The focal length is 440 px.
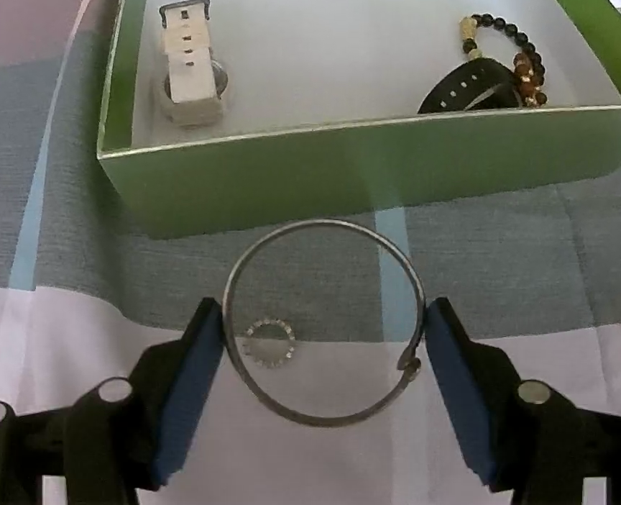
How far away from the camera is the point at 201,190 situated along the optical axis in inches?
6.39

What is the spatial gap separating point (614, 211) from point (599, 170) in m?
0.03

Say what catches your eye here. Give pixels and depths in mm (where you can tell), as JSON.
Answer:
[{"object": "small sparkly round ring", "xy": [269, 345]}, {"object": "white watch", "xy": [191, 69], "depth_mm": 170}, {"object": "green box", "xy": [360, 160], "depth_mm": 162}, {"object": "black strap", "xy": [461, 92], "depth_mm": 183}, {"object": "thin silver bangle", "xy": [325, 225]}]

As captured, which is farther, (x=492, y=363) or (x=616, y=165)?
(x=616, y=165)

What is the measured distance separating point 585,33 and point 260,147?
23.4 centimetres

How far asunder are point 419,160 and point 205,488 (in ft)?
0.52

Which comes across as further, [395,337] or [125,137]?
[395,337]

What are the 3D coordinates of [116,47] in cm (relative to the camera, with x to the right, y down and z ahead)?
(-7.9, -8.0, 15.2)

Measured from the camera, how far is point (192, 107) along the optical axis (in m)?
0.17

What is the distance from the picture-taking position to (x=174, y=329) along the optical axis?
18.4cm

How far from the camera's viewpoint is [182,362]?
0.308 feet

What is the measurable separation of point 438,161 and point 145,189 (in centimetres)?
11.6

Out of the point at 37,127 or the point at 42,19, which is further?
the point at 42,19

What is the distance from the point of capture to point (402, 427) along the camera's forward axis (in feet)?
0.57

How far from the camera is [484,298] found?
197 mm

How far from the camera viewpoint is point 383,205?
20.6 centimetres

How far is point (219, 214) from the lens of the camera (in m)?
0.18

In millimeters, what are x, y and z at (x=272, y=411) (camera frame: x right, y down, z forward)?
(-16, 65, 173)
